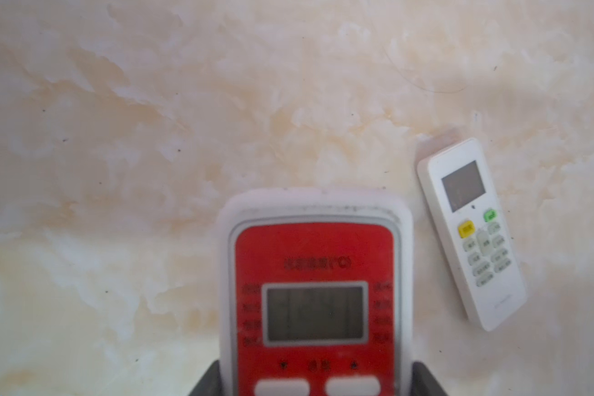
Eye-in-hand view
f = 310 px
If the white remote control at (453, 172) gets towed away from the middle of the image, which side goes last, left or right?
(a) left
(b) right
(a)
Does the white remote control appear somewhere other than left of the photo's centre?
(a) no
(b) yes
(b)
